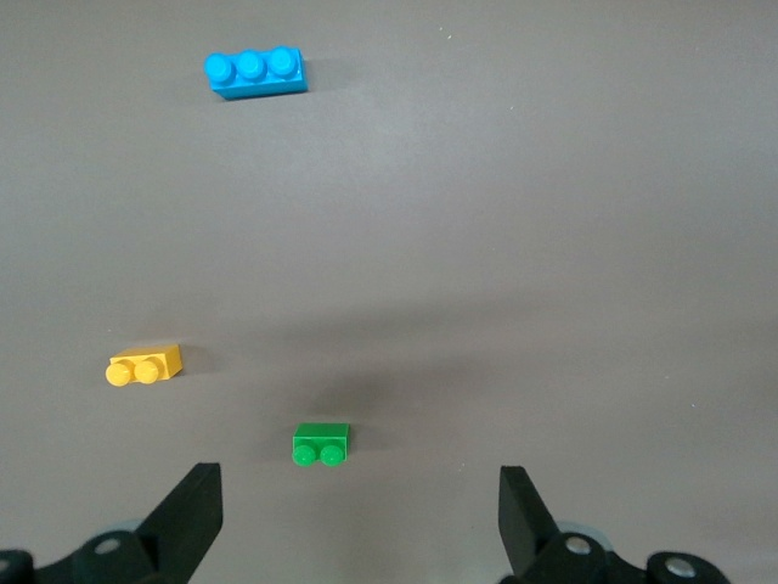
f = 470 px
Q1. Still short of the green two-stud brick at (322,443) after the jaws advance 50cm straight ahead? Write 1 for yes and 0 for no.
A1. 0

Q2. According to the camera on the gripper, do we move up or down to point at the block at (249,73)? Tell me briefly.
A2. Move up in the image.

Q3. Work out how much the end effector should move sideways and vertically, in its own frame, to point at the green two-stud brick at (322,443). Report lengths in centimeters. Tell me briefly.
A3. Go 7.1cm to the left and 13.9cm down.

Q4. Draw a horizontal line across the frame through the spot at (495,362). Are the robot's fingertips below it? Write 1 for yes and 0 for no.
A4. 1.

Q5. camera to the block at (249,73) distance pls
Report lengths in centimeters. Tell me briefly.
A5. Estimated at 46.3cm.

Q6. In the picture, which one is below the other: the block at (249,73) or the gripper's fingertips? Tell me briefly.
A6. In the picture, the gripper's fingertips are below the block at (249,73).

